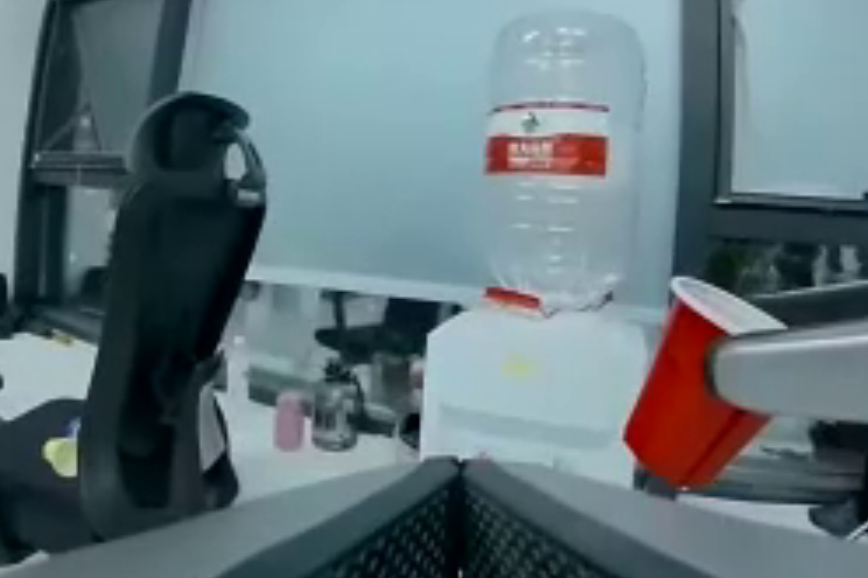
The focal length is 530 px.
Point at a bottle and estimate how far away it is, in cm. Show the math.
Pixel: (565, 71)
Opposite edges: (488, 156), (635, 166)
Apparent span = √((635 - 488)² + (166 - 156)²) = 147 px
Physical span ≈ 20.6 cm
Depth = focal length · physical span / apparent span = 530 · 20.6 / 147 = 74.3 cm
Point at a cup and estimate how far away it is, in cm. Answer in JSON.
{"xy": [680, 432], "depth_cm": 21.2}
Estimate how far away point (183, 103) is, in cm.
76.7
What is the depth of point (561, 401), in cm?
63.2
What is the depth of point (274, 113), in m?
1.554
